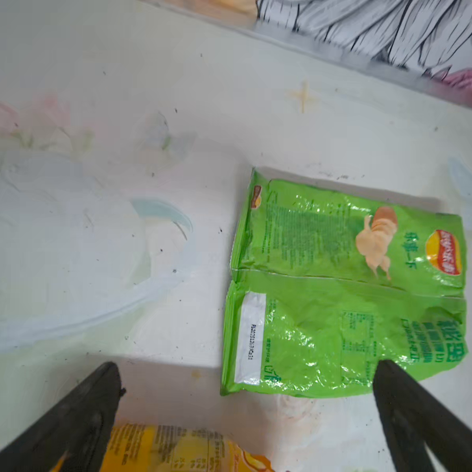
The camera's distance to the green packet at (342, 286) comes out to 22.4 centimeters.
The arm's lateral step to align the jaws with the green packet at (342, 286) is 8.1 centimeters right.
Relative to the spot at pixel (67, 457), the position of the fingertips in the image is higher.
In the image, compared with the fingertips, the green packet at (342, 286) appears higher.
